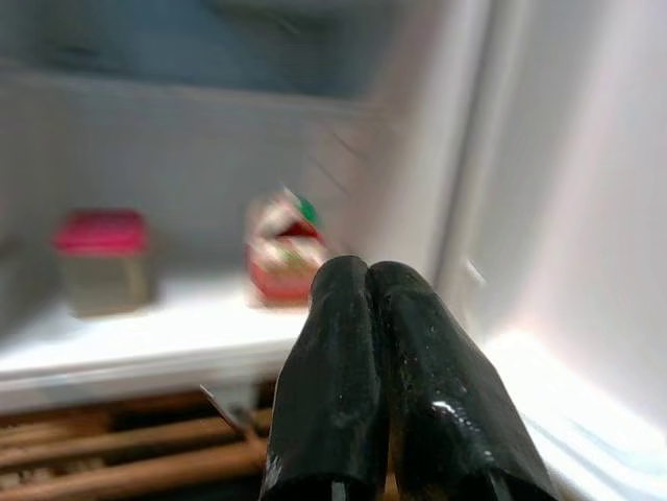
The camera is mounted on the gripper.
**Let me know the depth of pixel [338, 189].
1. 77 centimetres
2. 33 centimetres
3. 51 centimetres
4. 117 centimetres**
3

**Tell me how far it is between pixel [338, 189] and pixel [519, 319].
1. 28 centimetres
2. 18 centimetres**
1

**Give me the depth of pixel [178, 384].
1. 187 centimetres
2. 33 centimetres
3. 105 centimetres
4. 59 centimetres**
2

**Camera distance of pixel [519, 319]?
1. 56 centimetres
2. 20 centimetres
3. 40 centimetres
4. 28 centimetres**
4

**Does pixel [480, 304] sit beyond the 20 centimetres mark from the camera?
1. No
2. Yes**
2

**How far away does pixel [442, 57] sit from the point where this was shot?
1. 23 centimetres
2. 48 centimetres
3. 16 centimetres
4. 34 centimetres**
4

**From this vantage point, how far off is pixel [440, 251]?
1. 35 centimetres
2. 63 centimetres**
1

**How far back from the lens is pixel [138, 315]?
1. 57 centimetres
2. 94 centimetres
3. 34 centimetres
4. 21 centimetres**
3

